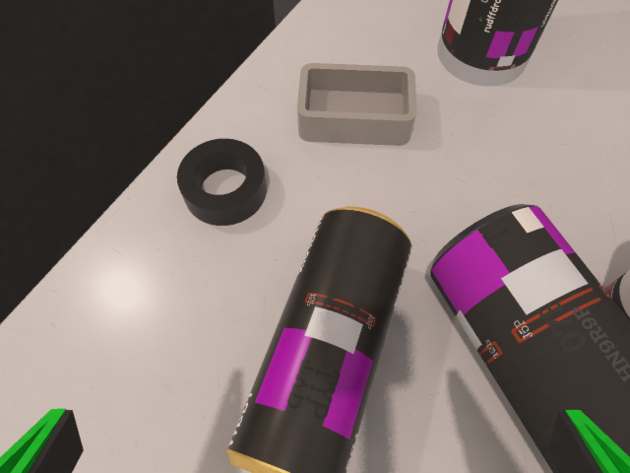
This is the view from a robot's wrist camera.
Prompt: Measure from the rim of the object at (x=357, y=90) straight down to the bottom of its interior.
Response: 2 centimetres

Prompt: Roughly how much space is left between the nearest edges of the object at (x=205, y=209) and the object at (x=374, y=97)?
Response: 4 centimetres

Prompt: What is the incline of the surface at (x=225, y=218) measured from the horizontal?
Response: 90 degrees

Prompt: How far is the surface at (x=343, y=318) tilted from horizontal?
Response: 10 degrees

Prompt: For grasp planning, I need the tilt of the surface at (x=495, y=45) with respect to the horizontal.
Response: 90 degrees

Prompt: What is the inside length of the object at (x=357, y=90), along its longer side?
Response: 7 centimetres

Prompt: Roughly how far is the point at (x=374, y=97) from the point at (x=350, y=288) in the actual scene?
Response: 17 centimetres

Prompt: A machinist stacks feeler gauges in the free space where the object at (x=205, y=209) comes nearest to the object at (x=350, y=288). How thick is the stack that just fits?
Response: 5 centimetres

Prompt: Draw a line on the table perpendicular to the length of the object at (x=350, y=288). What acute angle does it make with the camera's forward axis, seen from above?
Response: 70 degrees

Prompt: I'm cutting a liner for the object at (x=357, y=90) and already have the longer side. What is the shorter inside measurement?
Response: 4 centimetres

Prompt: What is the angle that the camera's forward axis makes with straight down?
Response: 28 degrees

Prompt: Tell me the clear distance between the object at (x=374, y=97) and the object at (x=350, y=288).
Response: 8 centimetres

